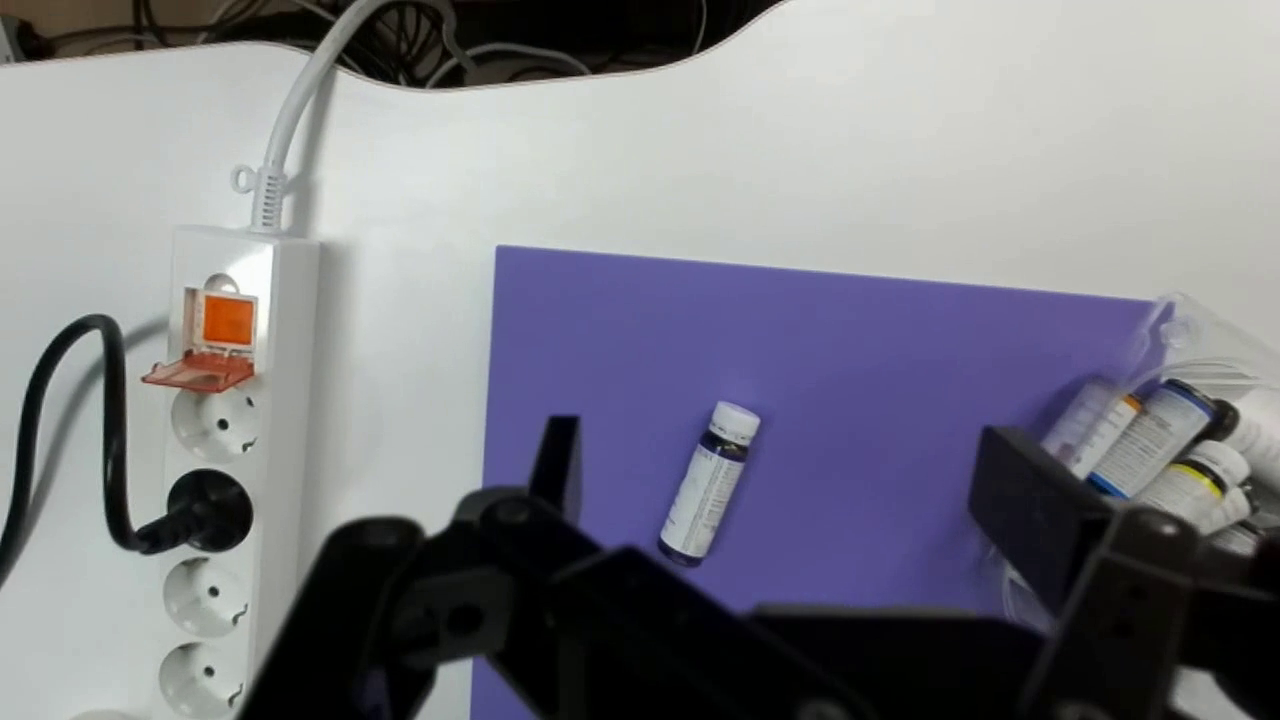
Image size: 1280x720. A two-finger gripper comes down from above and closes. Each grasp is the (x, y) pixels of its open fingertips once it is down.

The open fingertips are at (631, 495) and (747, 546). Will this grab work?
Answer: Yes

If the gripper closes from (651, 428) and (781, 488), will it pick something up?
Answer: Yes

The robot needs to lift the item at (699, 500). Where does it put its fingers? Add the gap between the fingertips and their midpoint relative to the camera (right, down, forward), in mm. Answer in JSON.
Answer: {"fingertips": [[664, 464], [749, 496]], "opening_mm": 45, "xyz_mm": [31, 57, 360]}

